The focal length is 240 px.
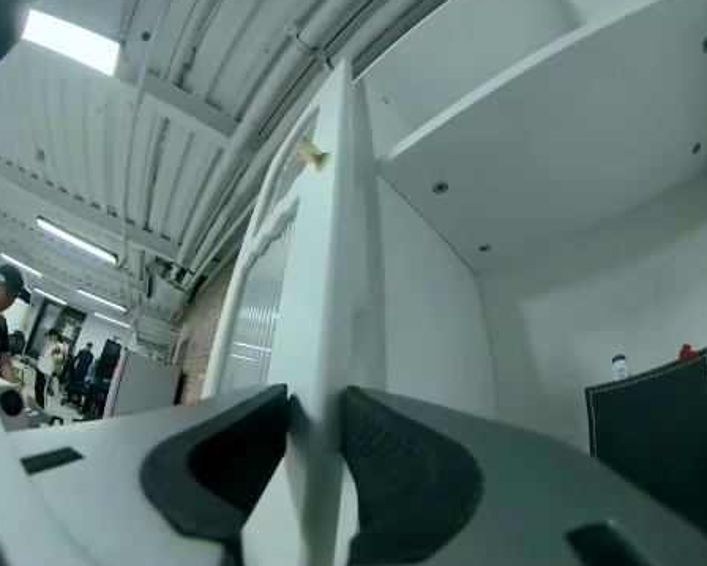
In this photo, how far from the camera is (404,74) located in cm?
35.0

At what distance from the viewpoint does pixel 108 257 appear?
1.960 meters

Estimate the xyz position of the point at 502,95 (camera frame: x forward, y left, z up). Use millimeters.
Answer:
(135, -115, 135)

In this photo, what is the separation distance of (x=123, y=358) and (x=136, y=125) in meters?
1.886

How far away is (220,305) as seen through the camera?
5.461 feet

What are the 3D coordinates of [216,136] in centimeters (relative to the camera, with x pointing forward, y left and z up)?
(114.9, 80.5, 89.6)

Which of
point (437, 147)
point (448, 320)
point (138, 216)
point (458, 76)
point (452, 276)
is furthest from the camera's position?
point (138, 216)

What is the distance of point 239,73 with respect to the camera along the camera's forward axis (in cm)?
99.4

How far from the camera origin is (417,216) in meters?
0.243

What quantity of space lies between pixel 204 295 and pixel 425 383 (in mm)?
2819

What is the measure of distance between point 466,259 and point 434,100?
324 millimetres

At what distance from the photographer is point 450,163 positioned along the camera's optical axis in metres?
0.192

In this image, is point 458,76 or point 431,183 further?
point 458,76

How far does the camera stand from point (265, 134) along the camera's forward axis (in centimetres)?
137.0

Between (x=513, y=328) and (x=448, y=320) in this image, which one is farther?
(x=513, y=328)

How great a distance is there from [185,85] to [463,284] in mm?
1822

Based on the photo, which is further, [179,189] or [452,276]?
[179,189]

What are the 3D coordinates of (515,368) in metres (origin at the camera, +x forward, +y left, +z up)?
(0.267, -0.204, -0.106)

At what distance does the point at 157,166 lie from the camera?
1.476 meters

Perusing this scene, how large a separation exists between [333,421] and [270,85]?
119.6cm

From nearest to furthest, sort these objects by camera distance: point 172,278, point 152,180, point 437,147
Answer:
point 437,147 → point 152,180 → point 172,278

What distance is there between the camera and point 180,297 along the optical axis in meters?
3.011

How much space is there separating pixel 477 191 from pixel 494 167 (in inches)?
1.18
